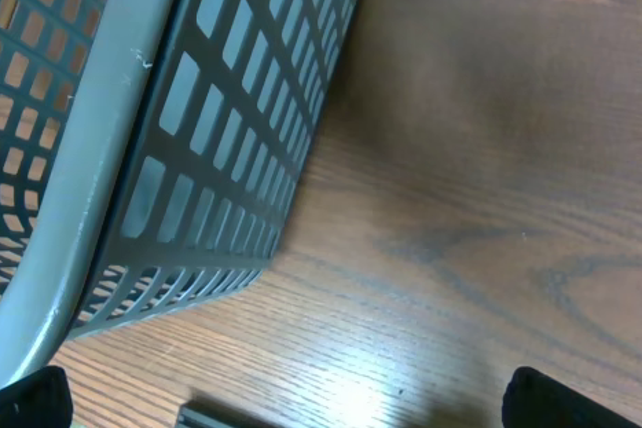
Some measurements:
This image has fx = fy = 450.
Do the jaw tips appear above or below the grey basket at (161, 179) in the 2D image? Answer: below
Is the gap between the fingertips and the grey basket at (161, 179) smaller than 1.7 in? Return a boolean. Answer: false
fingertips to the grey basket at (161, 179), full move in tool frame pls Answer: 1.5 in left, 1.0 in up, 2.5 in forward
